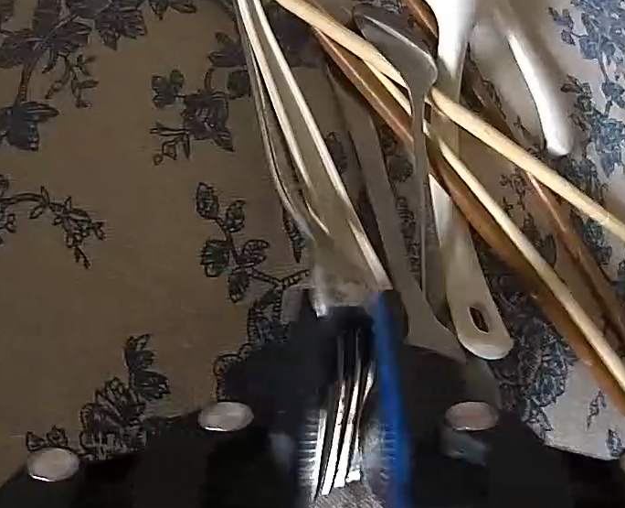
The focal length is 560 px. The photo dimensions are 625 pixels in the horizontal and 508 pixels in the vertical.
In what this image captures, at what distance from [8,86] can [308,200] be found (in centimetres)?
9.0

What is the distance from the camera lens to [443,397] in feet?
0.303

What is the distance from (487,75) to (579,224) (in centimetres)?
6.5

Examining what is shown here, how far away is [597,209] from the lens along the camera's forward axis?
0.580ft

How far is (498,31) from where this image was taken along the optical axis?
0.198 m

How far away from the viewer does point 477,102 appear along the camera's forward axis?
0.597 ft

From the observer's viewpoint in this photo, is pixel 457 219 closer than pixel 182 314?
No

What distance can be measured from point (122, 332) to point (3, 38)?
0.092 meters

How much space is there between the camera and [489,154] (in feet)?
0.591

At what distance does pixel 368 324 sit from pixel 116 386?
60mm

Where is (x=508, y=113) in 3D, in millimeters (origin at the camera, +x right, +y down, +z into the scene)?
(71, -50, 190)

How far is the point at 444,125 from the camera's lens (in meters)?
0.166

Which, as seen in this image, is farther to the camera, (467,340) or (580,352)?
(580,352)

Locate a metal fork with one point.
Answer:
(345, 402)

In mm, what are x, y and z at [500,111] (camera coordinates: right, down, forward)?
(67, -50, 187)

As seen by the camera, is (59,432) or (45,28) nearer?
(59,432)

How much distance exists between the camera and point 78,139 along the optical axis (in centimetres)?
13.7

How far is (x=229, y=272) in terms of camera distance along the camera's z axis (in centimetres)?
14.1
